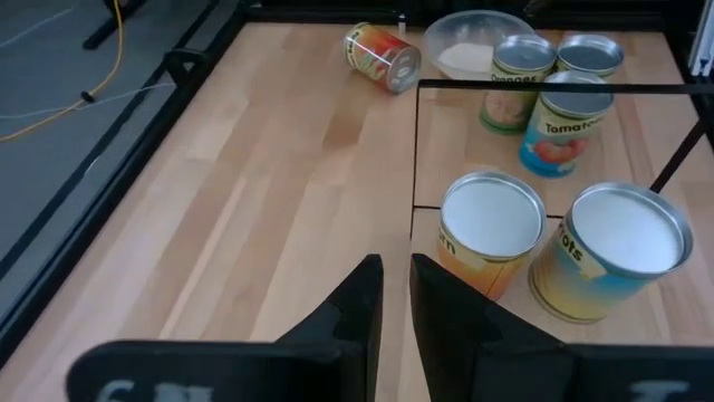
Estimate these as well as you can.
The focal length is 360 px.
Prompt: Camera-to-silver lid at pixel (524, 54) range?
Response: approximately 40.9 centimeters

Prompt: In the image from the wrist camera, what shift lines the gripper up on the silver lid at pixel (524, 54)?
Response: right: 17.6 centimeters and up: 7.7 centimeters

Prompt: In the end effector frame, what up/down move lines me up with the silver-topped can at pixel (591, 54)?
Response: up: 7.7 centimeters

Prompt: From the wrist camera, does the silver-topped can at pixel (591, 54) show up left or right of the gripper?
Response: right

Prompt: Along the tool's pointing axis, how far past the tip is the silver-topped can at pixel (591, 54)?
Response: approximately 33.6 centimeters

